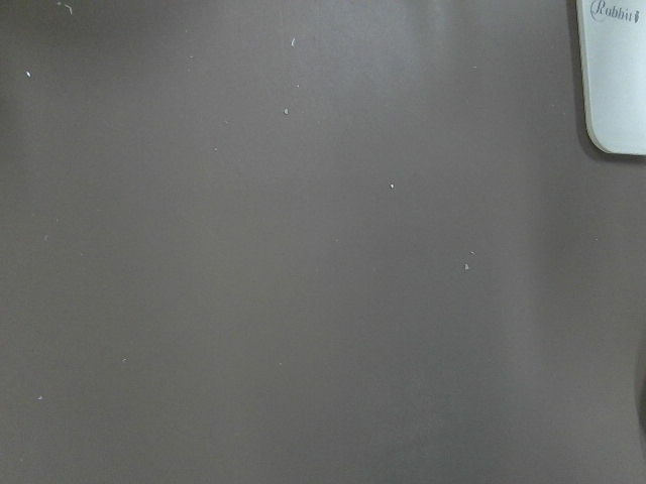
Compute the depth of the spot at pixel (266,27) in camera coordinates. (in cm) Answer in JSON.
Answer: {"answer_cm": 38.2}
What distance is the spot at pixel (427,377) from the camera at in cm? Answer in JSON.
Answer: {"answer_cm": 42.3}
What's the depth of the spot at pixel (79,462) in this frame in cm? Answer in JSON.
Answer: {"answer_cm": 31.2}
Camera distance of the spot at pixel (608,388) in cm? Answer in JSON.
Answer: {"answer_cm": 51.6}
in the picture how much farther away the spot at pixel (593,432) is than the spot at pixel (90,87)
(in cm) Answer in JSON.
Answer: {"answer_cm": 17.6}
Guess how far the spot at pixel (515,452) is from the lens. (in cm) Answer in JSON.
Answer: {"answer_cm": 45.9}
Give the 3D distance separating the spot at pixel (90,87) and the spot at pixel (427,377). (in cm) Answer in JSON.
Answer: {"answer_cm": 35.8}
